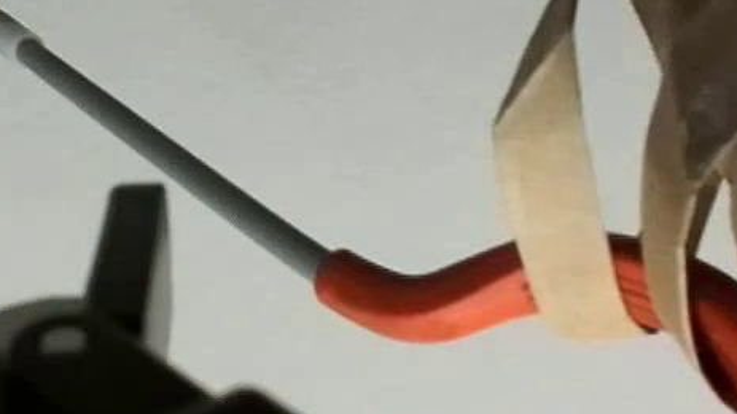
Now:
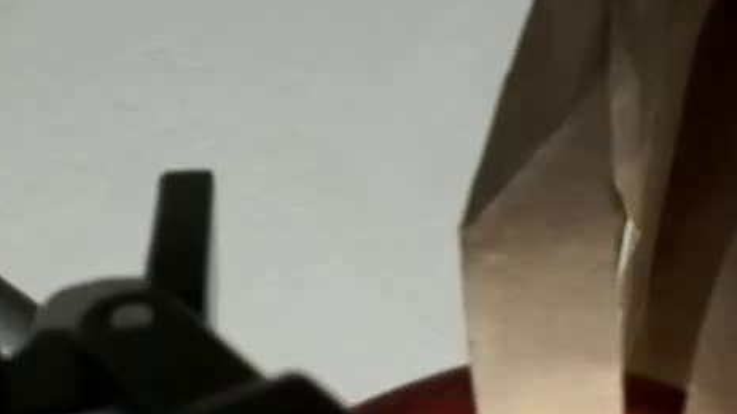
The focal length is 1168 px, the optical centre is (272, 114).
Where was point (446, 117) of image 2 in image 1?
hidden
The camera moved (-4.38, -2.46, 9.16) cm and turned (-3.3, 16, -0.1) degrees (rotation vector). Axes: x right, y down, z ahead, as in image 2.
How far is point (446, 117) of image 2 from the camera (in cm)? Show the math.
Same point in image 1: hidden, so can't triangulate
Estimated depth ≈ 65.4 cm
